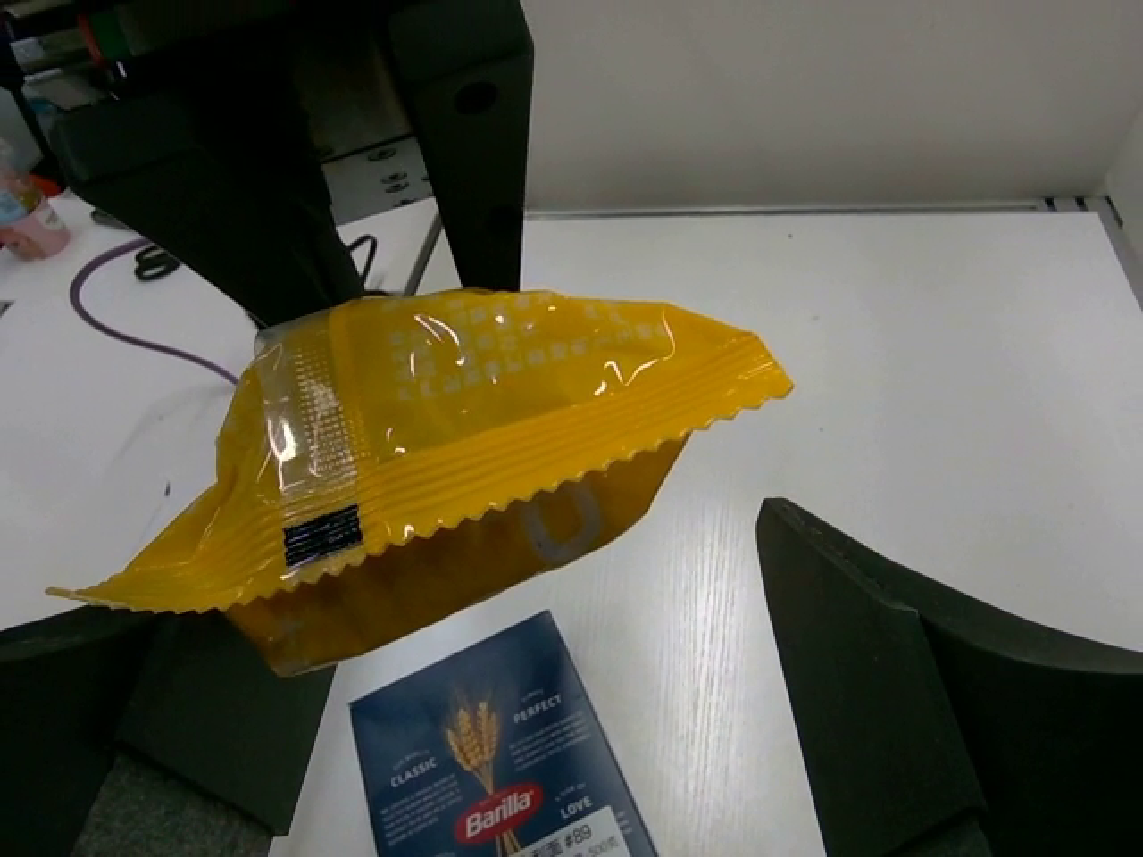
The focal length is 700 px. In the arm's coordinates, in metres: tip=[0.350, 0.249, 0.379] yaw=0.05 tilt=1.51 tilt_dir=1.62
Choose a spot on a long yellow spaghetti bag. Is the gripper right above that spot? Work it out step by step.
Long yellow spaghetti bag: pixel (431, 450)
Going straight down, the gripper lands at: (629, 777)
Offset right in the picture ≈ -0.011 m
Offset up in the picture ≈ -0.019 m, ignoring height (the point only appears above the landing spot because of the viewpoint)
Picture right, in the arm's axes = (cos(yaw), sin(yaw)) = (cos(0.05), sin(0.05)) = (0.999, 0.050)
Picture up, in the arm's axes = (-sin(yaw), cos(yaw)) = (-0.050, 0.999)
Move = offset right × picture right + offset up × picture up = -0.011 × (0.999, 0.050) + (-0.019) × (-0.050, 0.999) = (-0.010, -0.020) m
New position = tip + move = (0.350, 0.249) + (-0.010, -0.020) = (0.340, 0.229) m
Distance to move = √((-0.010)² + (-0.020)²) = 0.022 m
Lined up (within 0.02 m)? 0.022 ≥ 0.02, so no
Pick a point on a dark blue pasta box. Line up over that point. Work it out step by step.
Dark blue pasta box: pixel (486, 757)
Going straight down, the gripper lands at: (629, 777)
Offset right in the picture ≈ -0.081 m
Offset up in the picture ≈ 0.012 m
Picture right, in the arm's axes = (cos(yaw), sin(yaw)) = (cos(0.05), sin(0.05)) = (0.999, 0.050)
Picture up, in the arm's axes = (-sin(yaw), cos(yaw)) = (-0.050, 0.999)
Move = offset right × picture right + offset up × picture up = -0.081 × (0.999, 0.050) + 0.012 × (-0.050, 0.999) = (-0.082, 0.008) m
New position = tip + move = (0.350, 0.249) + (-0.082, 0.008) = (0.268, 0.257) m
Distance to move = √((-0.082)² + 0.008²) = 0.082 m
Already lined up (within 0.02 m)? 0.082 ≥ 0.02, so no
